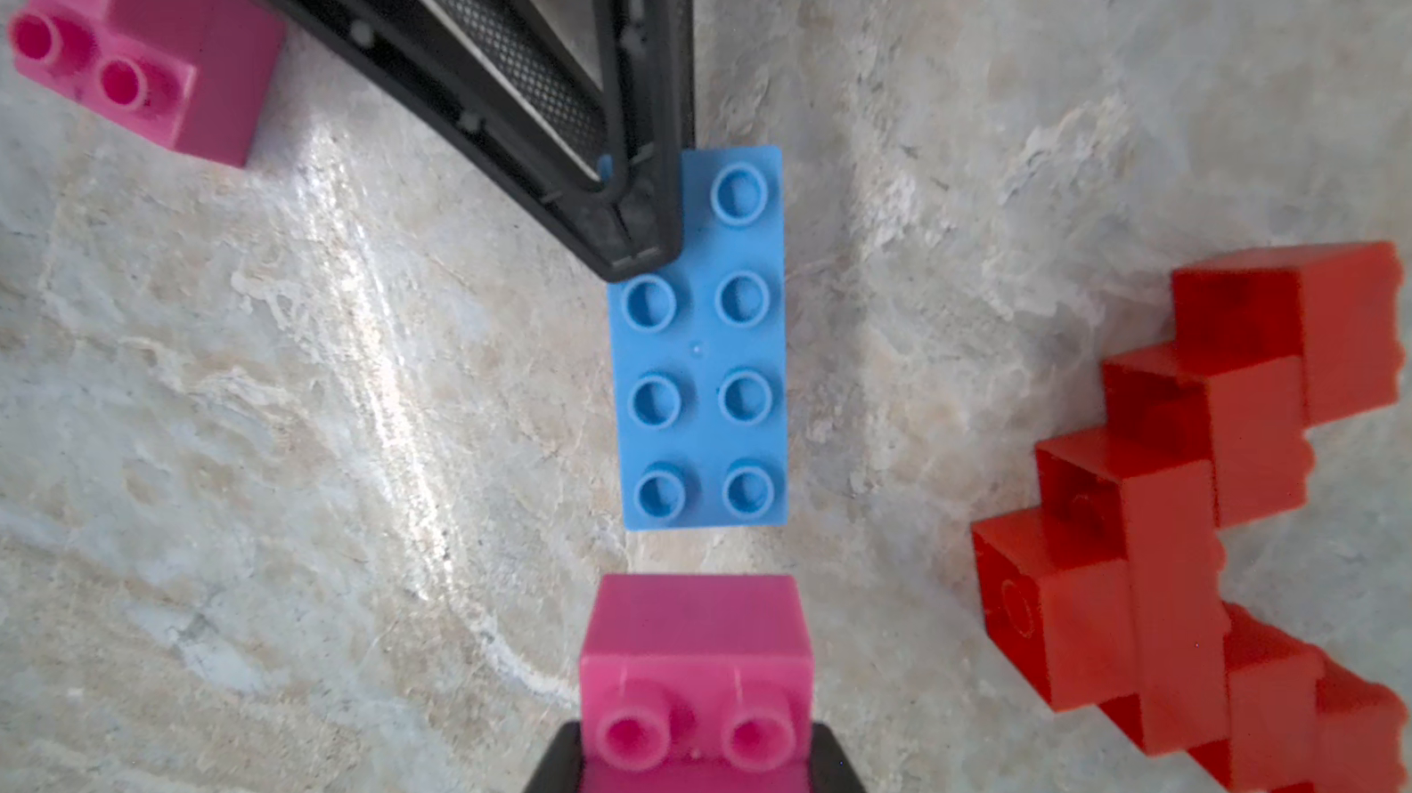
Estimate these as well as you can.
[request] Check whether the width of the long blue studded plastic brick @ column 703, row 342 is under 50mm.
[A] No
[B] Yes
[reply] B
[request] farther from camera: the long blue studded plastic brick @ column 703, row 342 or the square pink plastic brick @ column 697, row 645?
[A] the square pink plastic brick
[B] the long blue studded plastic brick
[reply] B
